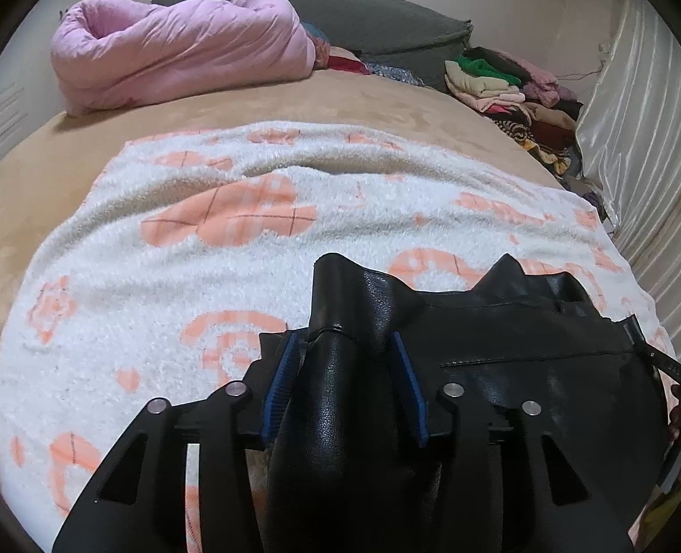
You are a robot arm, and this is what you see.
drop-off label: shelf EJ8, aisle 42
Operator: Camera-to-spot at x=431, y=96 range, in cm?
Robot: 100.2 cm.
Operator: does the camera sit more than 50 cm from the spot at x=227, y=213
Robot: No.
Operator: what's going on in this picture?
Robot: black grippers are at a shiny black leathery item on a white blanket with orange patterns, with a puffy pink bundle and a pile of clothes further back.
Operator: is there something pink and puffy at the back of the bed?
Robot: yes, there is
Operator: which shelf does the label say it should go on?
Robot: it should go on shelf EJ8.
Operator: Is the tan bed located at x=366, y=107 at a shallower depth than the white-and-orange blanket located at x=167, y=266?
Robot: No.
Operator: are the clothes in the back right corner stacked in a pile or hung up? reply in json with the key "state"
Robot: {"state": "stacked in a pile"}
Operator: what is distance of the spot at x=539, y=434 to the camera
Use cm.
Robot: 5.0 cm.
